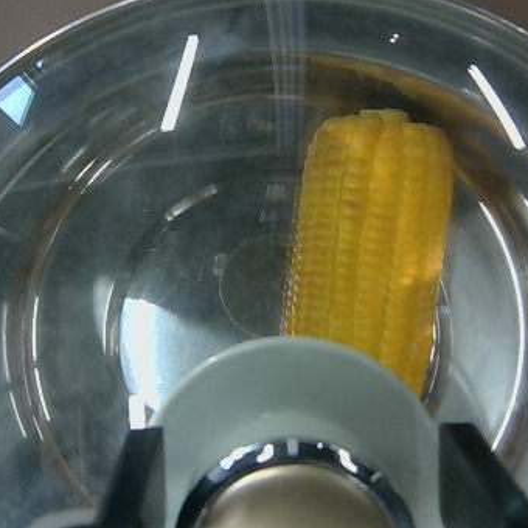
* **lateral move to align with the pot seen at <81, 239>:** Left: 7.3 cm.
* **the corn seen at <375, 205> distance from fingertips:** 8.8 cm.
* **in-hand camera vertical offset from the gripper's centerline to the pot seen at <81, 239>:** Up: 3.2 cm.
